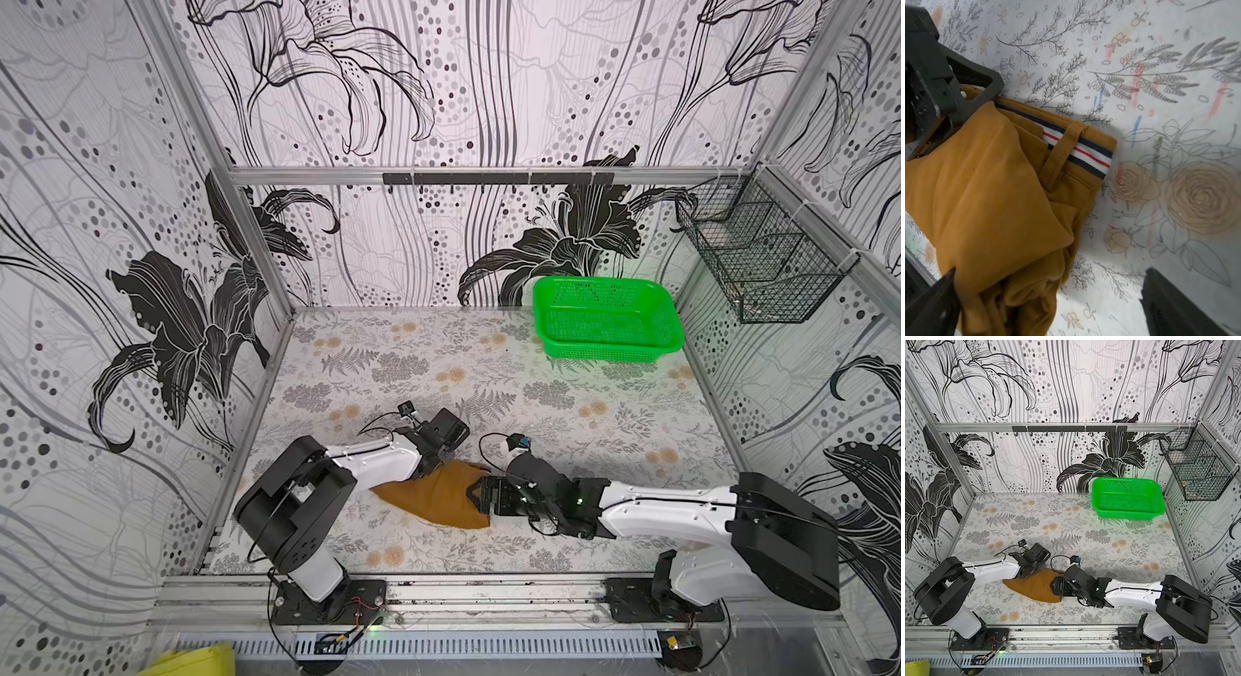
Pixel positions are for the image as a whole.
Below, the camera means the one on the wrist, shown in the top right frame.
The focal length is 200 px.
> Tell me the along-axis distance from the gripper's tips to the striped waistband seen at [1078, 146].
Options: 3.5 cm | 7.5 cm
7.5 cm
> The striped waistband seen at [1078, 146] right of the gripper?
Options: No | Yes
Yes
